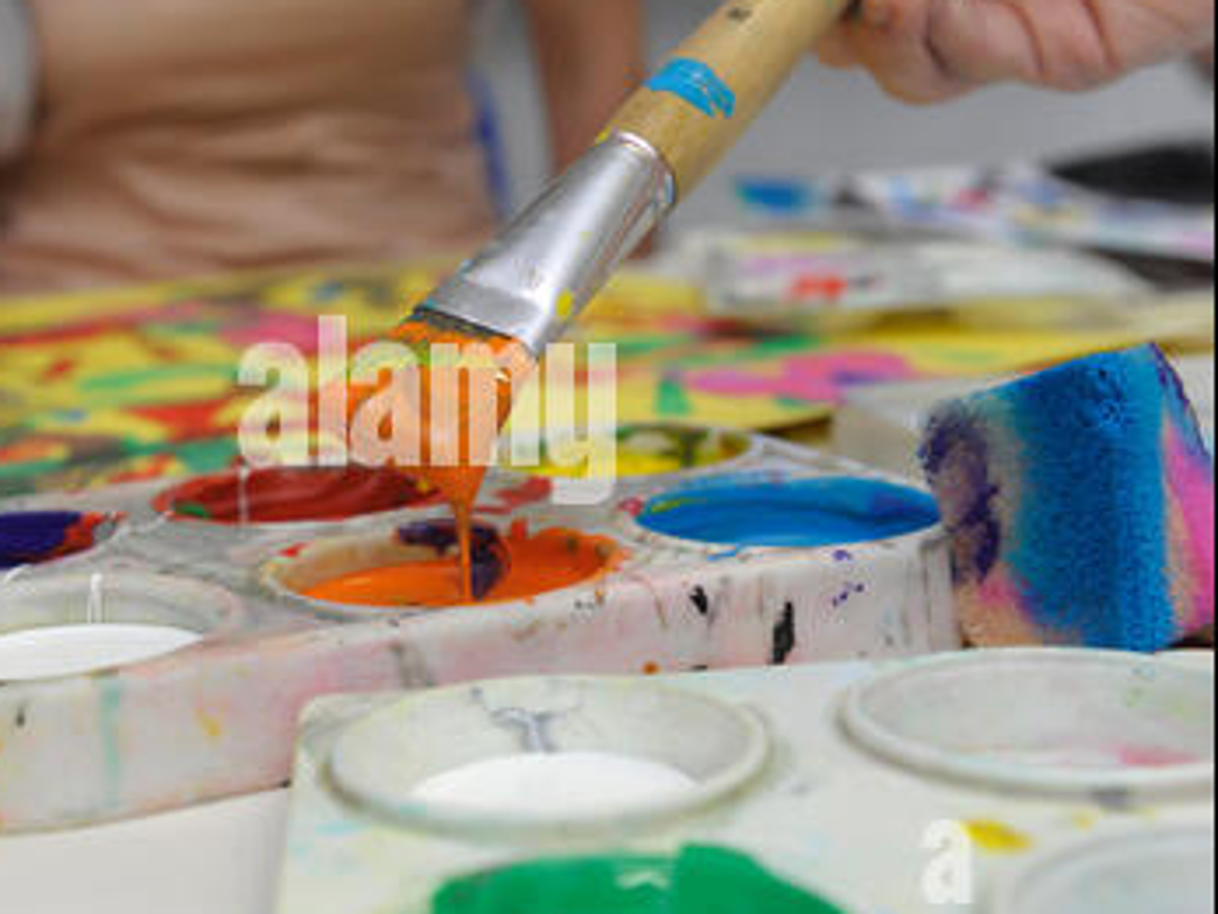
Distance, the orange paint well @ (453, 579) to the paint-stained palette @ (292, 621)?
Answer: 5.3 centimeters
From this vantage point, how far off is the orange paint well @ (453, 579)?
Answer: 39.7 centimeters
How far off is the paint-stained palette @ (292, 621) from whoever took this picture?
Answer: 35.0 centimeters
How far away does the point at (967, 583) sit from the point where this was shot?
Answer: 36.2 centimeters
Looking at this photo, what's the depth of the point at (134, 838)?
Answer: 32.5 centimeters
distance from camera to the point at (491, 849)?
Answer: 29.5 centimeters
Let me know whether the point at (127, 838) is farther from the camera than 19 centimeters.
Answer: yes
